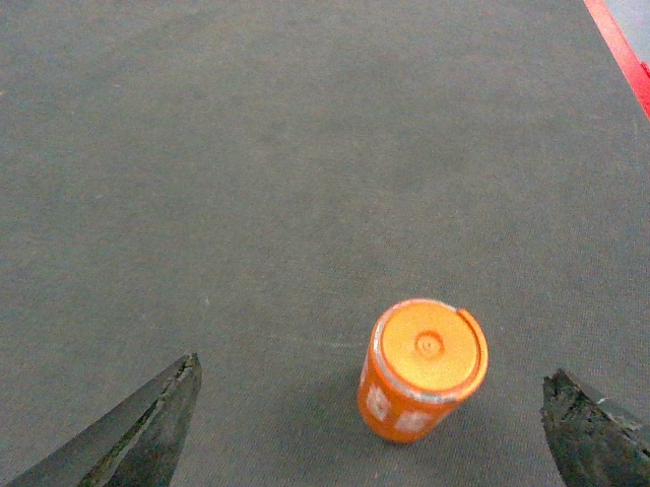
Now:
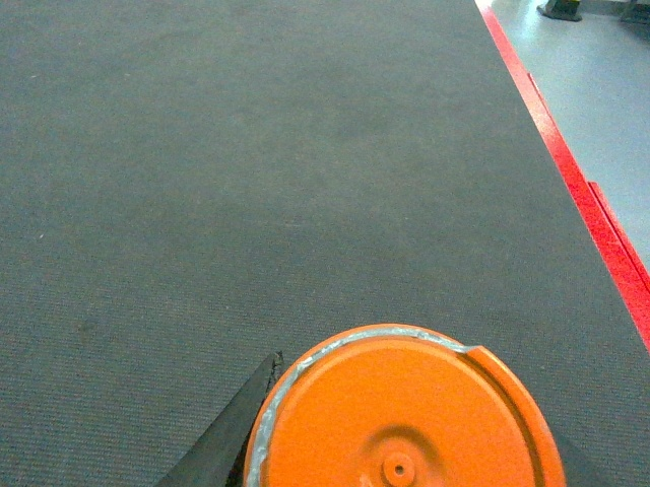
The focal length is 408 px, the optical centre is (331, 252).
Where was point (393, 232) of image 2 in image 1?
hidden
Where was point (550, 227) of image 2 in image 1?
out of view
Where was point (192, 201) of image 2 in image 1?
[198, 302]
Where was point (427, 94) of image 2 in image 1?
[509, 105]
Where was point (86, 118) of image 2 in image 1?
[64, 157]
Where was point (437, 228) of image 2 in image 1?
[546, 348]
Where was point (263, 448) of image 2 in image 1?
moved
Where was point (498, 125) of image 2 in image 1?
[611, 153]
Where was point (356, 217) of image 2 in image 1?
hidden
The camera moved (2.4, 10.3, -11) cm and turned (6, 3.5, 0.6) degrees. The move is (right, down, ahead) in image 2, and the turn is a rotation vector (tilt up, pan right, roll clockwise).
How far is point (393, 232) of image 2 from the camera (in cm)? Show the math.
Same point in image 1: hidden, so can't triangulate
Estimated depth ~ 34.4 cm
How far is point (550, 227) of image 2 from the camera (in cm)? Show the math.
Same point in image 1: out of view, so can't triangulate
Estimated depth ~ 36.7 cm
